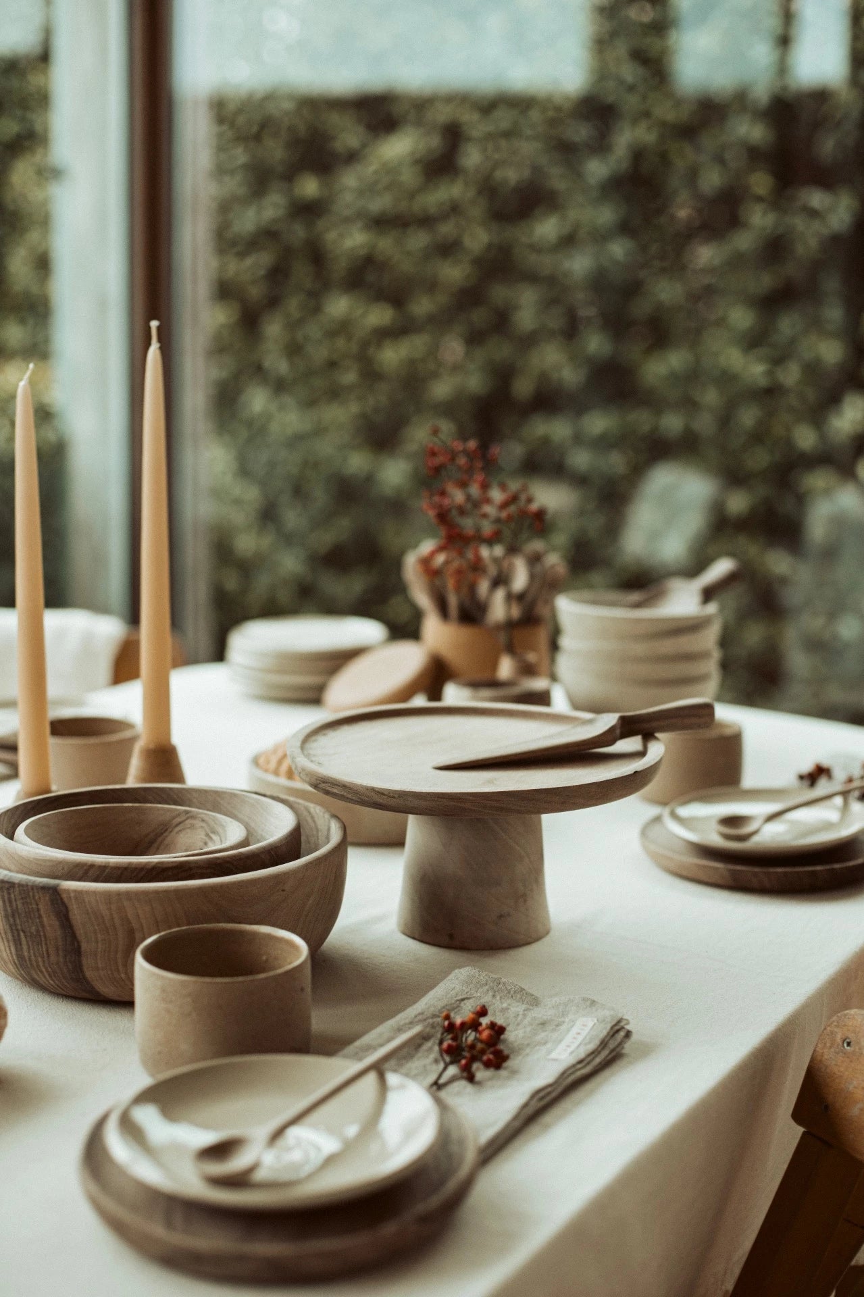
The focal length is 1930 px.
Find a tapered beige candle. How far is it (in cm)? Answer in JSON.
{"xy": [32, 602], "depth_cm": 129.3}
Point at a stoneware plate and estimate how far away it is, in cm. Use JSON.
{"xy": [297, 1156], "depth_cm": 96.9}
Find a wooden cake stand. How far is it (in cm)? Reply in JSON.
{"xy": [466, 807], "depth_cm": 119.5}
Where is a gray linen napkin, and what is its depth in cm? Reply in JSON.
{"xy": [528, 1046], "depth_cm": 112.6}
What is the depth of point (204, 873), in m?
1.164
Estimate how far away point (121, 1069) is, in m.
1.115
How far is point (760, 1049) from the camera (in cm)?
115.8
